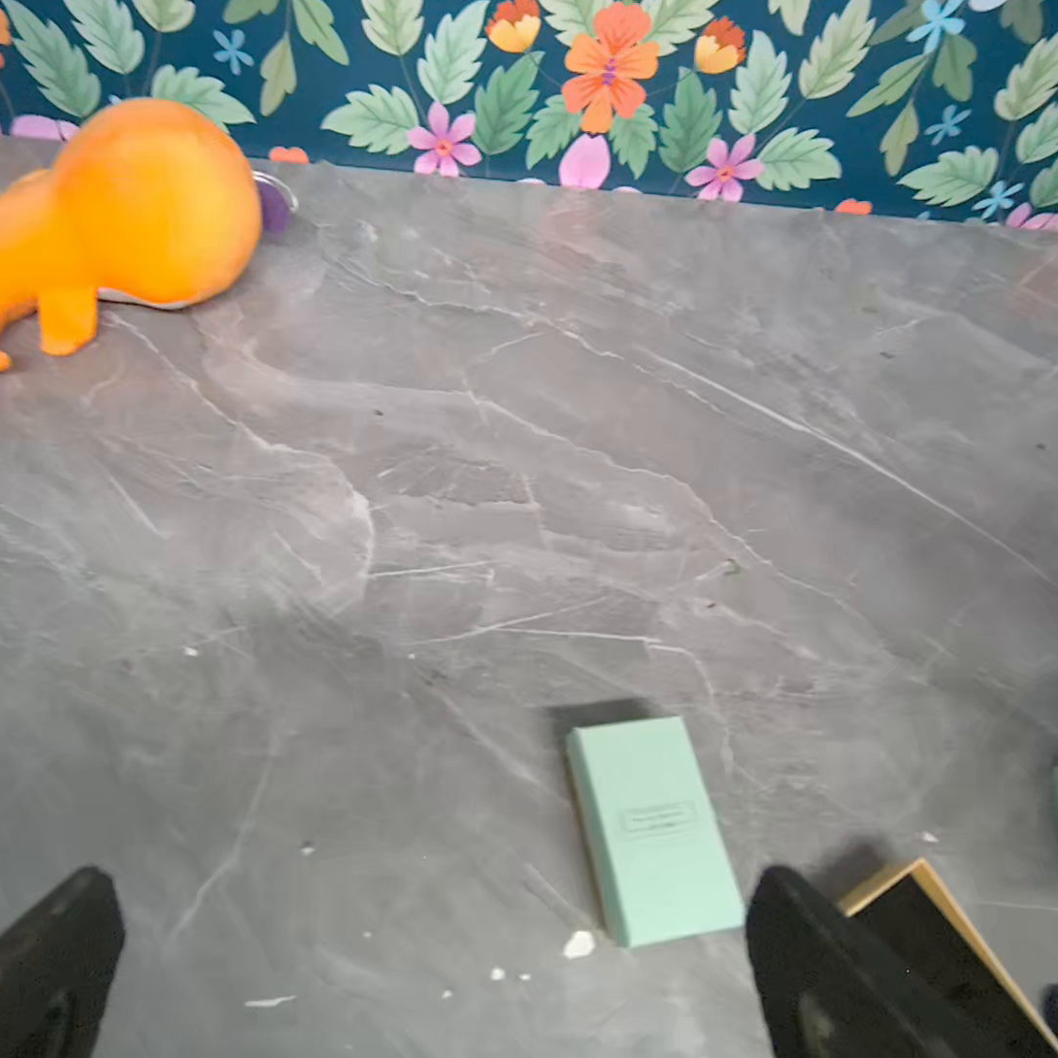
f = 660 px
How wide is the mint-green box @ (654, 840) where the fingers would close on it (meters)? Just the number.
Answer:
0.054
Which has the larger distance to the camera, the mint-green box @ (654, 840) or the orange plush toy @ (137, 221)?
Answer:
orange plush toy
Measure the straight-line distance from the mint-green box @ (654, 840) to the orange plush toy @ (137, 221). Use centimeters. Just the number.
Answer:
39.4
